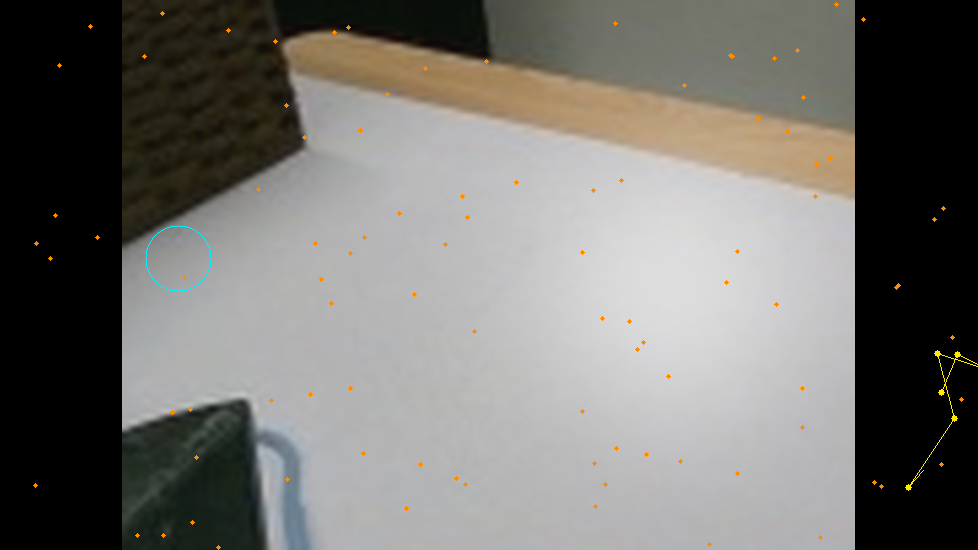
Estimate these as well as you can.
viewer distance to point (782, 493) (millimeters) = 338
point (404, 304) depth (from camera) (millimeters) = 469
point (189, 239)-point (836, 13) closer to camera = point (189, 239)
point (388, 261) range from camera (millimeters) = 499
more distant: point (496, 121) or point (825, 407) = point (496, 121)
